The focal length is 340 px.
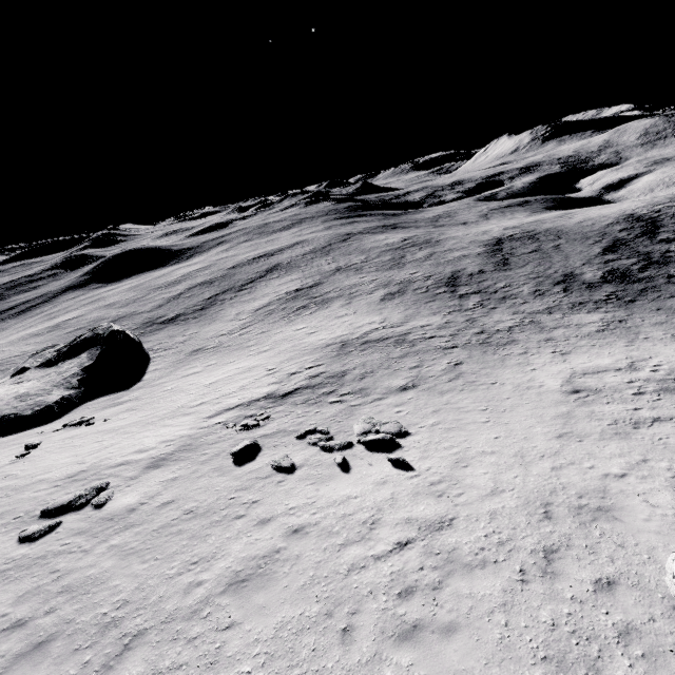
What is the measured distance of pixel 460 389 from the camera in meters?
17.9

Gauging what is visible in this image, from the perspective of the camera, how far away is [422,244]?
60.8 metres

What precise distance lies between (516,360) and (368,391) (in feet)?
31.0

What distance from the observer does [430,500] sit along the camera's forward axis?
32.7 ft

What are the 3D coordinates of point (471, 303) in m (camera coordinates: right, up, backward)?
(13.50, 3.44, -33.88)

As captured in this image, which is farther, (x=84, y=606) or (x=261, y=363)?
(x=261, y=363)

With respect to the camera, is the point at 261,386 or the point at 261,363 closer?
the point at 261,386

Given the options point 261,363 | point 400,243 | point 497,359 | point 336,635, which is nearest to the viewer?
point 336,635

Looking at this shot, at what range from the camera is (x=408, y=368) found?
21.6 metres

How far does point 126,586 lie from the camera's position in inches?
335

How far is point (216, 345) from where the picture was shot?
133ft

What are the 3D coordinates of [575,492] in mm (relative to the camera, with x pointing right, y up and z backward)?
(6722, -4367, -9539)

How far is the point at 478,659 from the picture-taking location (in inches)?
233

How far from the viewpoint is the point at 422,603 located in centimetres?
694

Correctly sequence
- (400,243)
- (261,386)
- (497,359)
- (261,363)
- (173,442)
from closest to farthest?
1. (173,442)
2. (497,359)
3. (261,386)
4. (261,363)
5. (400,243)

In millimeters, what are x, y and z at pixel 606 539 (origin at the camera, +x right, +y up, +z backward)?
(6281, -4708, -7867)

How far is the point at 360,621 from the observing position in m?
6.82

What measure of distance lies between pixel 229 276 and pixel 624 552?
3033 inches

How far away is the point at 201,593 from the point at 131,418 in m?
17.7

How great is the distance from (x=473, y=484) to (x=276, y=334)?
94.6 feet

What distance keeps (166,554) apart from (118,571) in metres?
1.17

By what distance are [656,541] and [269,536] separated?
9379mm

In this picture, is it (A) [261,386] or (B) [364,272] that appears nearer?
(A) [261,386]
